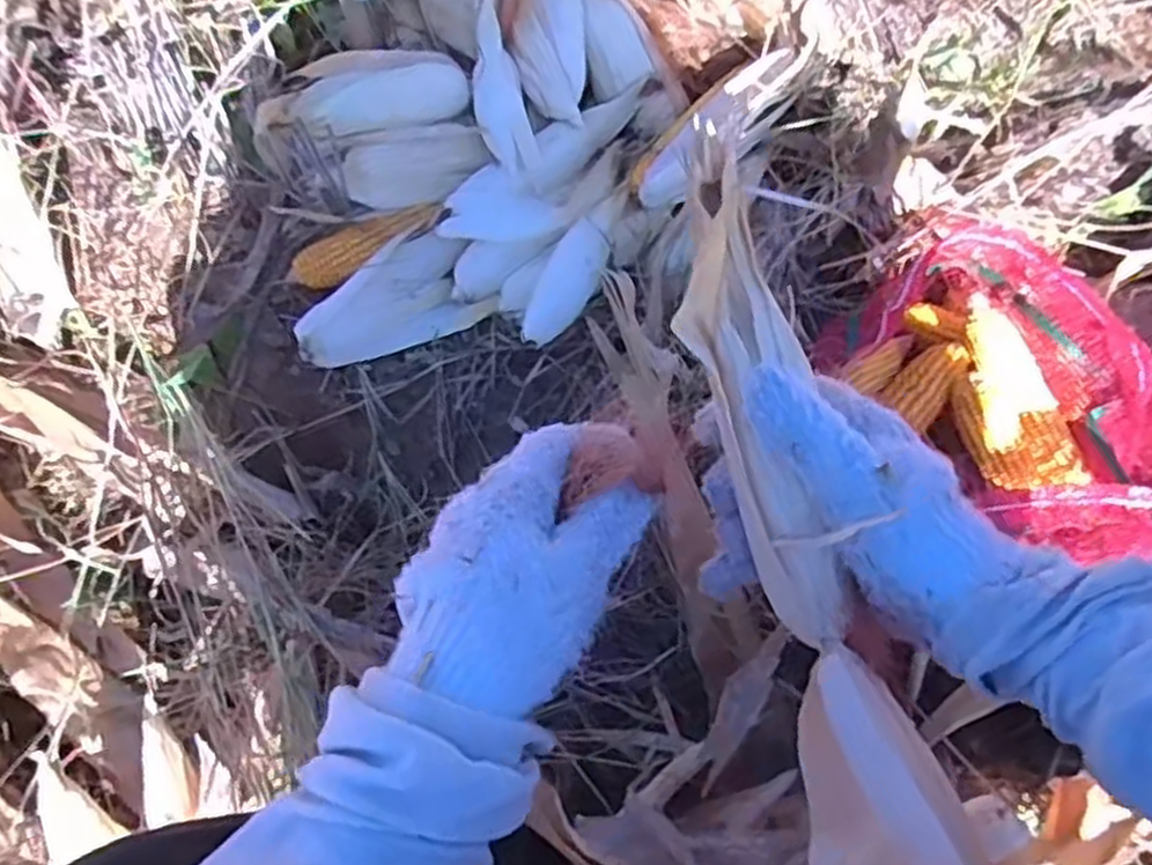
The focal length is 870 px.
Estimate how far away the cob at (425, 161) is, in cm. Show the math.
Endpoints: (343, 178), (489, 153)
Physical size ≈ 13.9 cm
Size in pixels = √((489 - 343)² + (178 - 153)²) = 148 px
Distance = focal length · physical size / size in pixels = 870 · 13.9 / 148 = 81.7 cm
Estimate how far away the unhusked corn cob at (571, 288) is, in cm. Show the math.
Endpoints: (593, 214), (526, 341)
Physical size ≈ 12.9 cm
Size in pixels = √((593 - 526)² + (341 - 214)²) = 144 px
Distance = focal length · physical size / size in pixels = 870 · 12.9 / 144 = 77.9 cm
